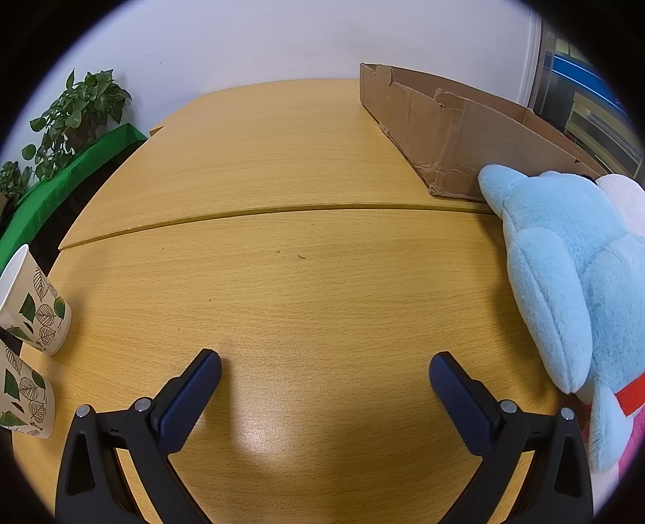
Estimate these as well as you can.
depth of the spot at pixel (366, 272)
0.140 metres.
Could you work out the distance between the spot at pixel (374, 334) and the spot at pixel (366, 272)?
0.038 metres.
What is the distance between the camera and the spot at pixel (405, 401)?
0.098 metres.
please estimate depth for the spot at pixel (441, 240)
0.157 metres.
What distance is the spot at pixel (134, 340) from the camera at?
0.110 metres.
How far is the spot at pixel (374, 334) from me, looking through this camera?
0.118 metres.
